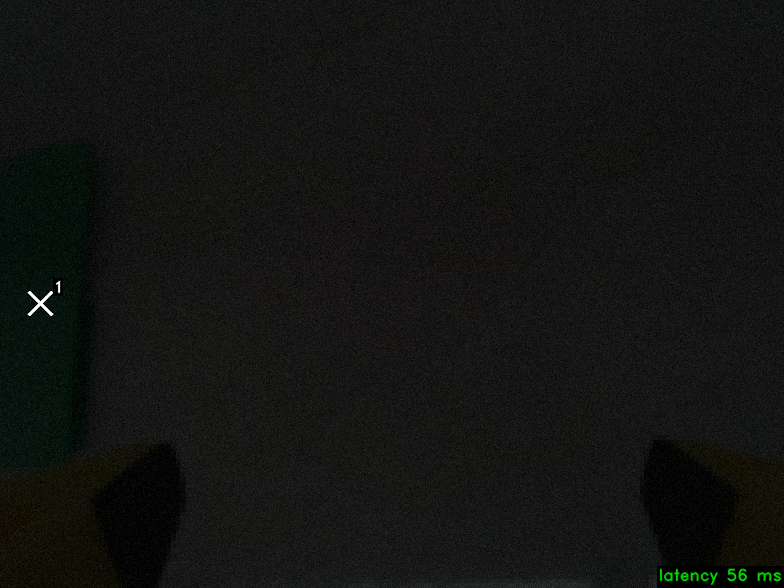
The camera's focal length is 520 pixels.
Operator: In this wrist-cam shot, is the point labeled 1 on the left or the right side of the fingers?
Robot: left
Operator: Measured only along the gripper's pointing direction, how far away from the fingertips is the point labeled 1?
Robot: 205 mm
